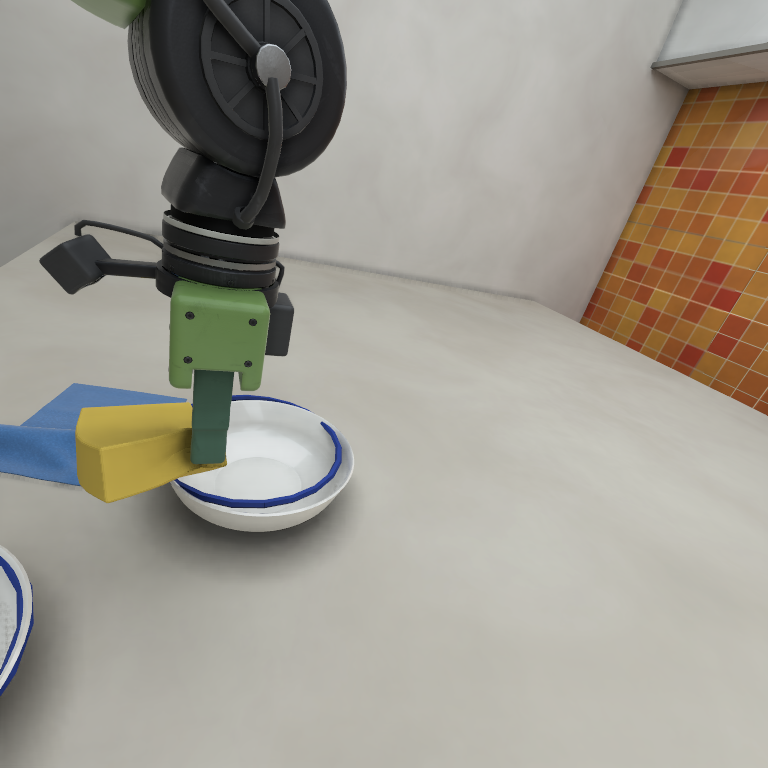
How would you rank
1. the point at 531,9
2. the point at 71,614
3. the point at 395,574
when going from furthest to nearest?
the point at 531,9, the point at 395,574, the point at 71,614

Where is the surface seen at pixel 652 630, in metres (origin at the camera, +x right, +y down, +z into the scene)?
(0.284, 0.261, 0.430)

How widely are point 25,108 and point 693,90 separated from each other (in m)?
2.67

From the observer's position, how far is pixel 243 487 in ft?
1.51

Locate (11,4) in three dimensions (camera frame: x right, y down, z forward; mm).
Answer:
(-997, -1016, 1087)

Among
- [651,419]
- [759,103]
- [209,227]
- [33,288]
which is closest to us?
[209,227]

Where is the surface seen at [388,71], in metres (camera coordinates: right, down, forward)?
(0.016, -1.127, 1.464)

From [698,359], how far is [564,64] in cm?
139.4

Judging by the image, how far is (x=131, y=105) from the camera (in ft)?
4.16

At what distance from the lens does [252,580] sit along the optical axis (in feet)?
1.22

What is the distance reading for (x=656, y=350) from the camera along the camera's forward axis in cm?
201.1

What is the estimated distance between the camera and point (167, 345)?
2.406ft

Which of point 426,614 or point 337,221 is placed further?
point 337,221

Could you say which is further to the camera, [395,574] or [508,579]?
[508,579]

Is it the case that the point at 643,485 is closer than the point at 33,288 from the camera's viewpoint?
Yes

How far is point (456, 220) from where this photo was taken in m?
1.83

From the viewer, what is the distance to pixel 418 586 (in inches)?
16.06

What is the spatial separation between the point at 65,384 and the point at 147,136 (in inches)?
45.30

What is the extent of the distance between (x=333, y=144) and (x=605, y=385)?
126.7 cm

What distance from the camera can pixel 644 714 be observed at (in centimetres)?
34.9

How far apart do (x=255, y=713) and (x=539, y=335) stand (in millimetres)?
1465

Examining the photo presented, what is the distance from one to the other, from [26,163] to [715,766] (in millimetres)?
1917

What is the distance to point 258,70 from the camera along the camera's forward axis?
0.17m
